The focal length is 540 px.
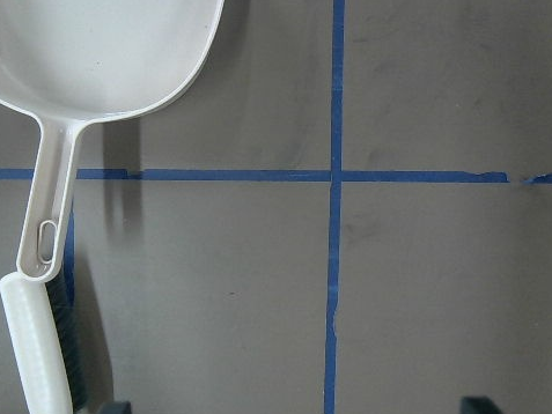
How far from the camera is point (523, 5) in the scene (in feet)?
1.580

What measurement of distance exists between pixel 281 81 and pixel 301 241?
0.145 m

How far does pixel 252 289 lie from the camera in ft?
1.619

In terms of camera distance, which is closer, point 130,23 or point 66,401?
point 66,401

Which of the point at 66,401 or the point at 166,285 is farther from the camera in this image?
the point at 166,285

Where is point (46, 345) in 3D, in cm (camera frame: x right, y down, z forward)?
(-19.1, 11.5, 43.8)

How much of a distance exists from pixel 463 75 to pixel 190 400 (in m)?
0.387

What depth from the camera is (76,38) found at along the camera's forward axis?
478 millimetres

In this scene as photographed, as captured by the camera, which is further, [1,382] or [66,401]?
[1,382]

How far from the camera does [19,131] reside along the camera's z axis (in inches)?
19.04

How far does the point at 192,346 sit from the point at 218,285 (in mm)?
63

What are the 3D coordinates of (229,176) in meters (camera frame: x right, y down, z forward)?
(-0.042, -0.028, 0.488)

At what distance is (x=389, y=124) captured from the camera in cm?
48.7

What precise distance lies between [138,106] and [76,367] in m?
0.245

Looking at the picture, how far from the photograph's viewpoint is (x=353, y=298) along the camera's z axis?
1.625 feet

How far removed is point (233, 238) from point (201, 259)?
0.114 feet

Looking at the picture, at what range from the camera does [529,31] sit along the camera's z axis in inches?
19.03

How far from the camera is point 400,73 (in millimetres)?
484

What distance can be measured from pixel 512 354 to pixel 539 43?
0.280 meters

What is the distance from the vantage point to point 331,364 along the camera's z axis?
498 millimetres

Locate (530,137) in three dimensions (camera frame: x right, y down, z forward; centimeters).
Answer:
(22.6, -6.2, 48.9)
